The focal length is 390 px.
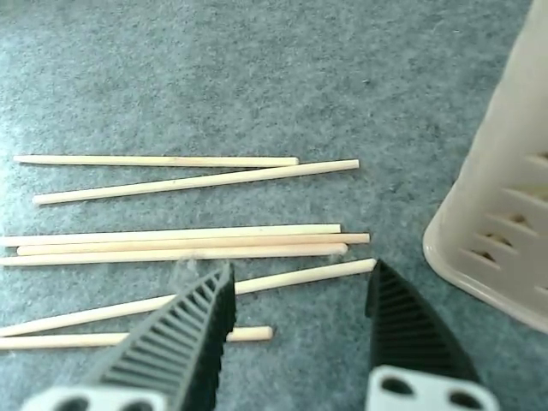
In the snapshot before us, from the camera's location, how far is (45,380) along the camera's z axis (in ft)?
0.580

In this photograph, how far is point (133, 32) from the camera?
0.296 meters

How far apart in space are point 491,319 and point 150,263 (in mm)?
157

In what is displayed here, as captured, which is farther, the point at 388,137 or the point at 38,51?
the point at 38,51

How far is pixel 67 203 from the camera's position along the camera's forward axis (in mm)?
226

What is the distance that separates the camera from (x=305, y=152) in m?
0.213

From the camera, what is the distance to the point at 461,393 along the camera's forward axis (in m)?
0.070

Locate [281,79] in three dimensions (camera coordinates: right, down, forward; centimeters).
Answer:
(0.6, -8.0, 24.3)

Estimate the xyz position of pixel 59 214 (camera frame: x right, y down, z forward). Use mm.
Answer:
(-122, 5, 223)

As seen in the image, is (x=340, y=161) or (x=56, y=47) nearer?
(x=340, y=161)

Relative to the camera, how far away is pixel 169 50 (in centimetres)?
27.7

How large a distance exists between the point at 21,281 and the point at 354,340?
0.173 meters

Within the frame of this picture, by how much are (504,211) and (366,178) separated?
0.081m

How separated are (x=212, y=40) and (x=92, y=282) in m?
0.180

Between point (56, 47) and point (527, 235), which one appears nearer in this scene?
point (527, 235)

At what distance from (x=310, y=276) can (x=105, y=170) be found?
141 mm

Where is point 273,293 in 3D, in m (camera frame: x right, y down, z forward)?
(0.001, 0.040, 0.177)

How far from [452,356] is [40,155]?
26.0 cm

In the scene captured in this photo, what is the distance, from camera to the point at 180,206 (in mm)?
210

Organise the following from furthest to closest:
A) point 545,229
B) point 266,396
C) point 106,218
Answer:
point 106,218 > point 266,396 > point 545,229

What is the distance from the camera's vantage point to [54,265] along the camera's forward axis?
0.207 m

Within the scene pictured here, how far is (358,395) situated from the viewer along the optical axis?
0.152 metres

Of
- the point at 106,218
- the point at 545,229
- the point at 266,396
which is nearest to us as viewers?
the point at 545,229
